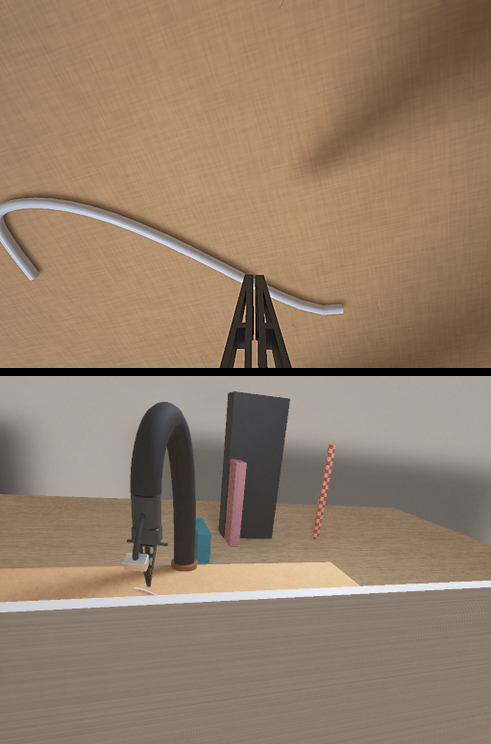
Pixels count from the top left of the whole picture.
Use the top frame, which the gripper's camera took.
Q: How far is point (474, 39) from where the picture was taken in metres? Number only.
A: 0.137
Q: Tell me which of point (368, 315) and point (186, 120) sits nearer to the lens.
A: point (186, 120)
Q: Taking depth into account, what's the distance between point (236, 229) and point (474, 39) in metres? Number only.
A: 0.163
Q: What distance separates point (186, 120) from point (222, 322) in metres? Number only.
A: 0.160
Q: how far away is point (236, 229) from the camera in this shot
I need it in metres. Number only.
A: 0.186
Q: I want the depth gap: how far behind point (438, 208) is point (60, 335) in metres? Number only.
A: 0.058
Q: Please report the distance between the lens and point (222, 322). I need it in metres. Number only.
A: 0.223
